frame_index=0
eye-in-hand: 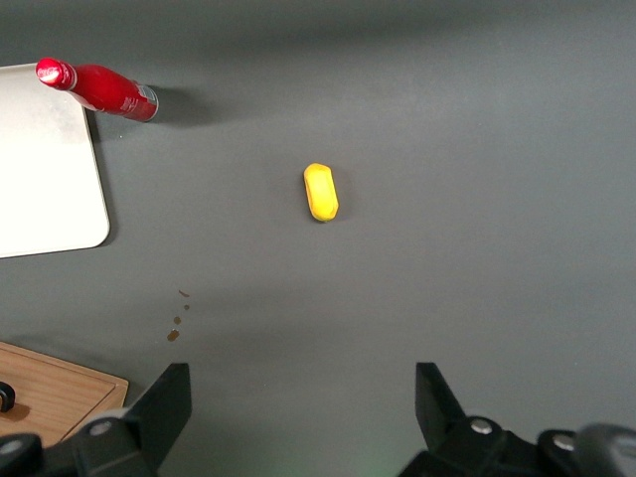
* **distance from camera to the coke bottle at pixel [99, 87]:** 42.1 centimetres
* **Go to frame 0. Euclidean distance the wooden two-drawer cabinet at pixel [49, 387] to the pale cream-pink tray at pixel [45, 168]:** 32.3 centimetres
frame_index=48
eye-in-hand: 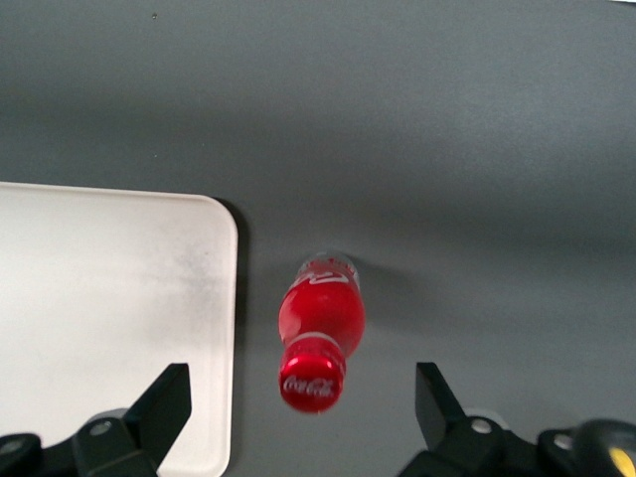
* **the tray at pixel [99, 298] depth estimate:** 34.0 centimetres
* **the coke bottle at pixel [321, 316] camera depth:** 19.7 centimetres
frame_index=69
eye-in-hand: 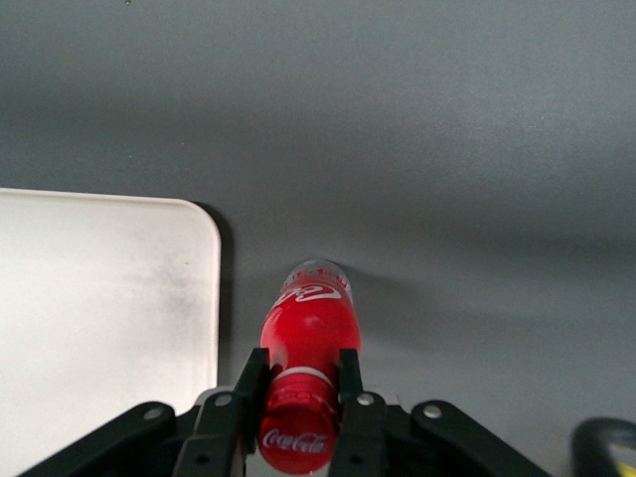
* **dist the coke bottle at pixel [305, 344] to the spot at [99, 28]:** 28.5 centimetres
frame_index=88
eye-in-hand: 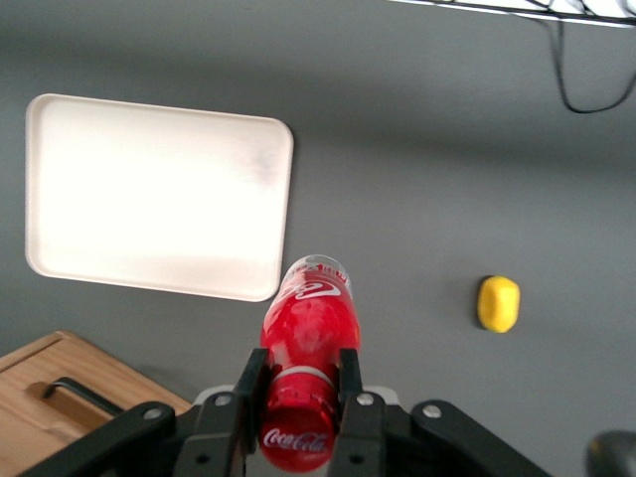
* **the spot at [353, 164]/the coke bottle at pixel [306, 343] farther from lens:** The spot at [353, 164]
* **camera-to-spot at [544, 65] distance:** 52.8 centimetres
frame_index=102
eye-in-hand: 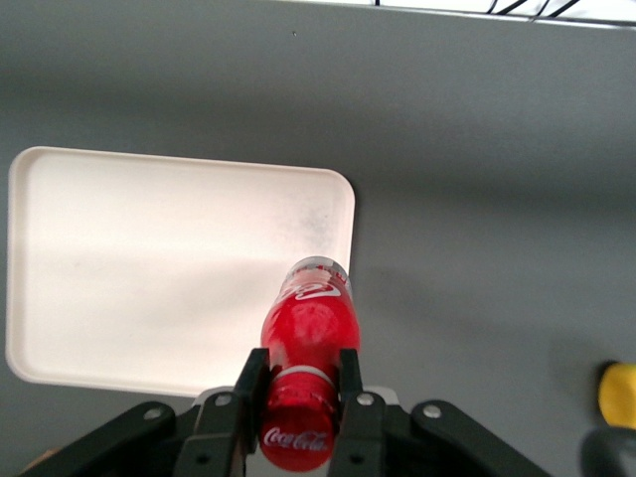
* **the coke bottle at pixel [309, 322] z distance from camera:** 17.2 centimetres
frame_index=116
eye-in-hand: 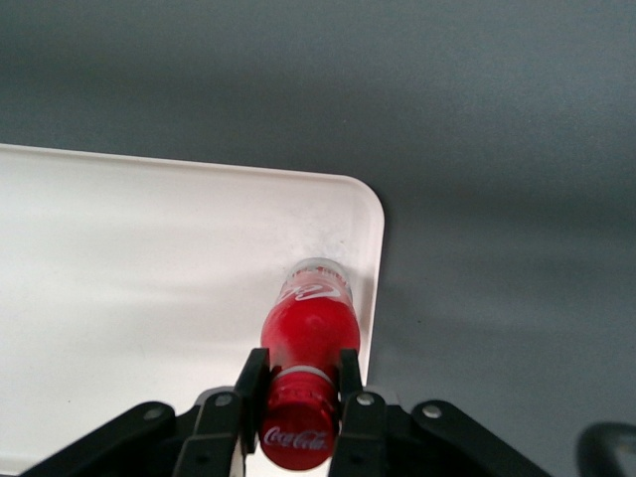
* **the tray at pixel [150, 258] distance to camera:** 30.3 centimetres
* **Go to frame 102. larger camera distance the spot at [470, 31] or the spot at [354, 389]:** The spot at [470, 31]
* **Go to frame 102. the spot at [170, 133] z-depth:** 42.0 centimetres
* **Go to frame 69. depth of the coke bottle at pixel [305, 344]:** 16.0 centimetres
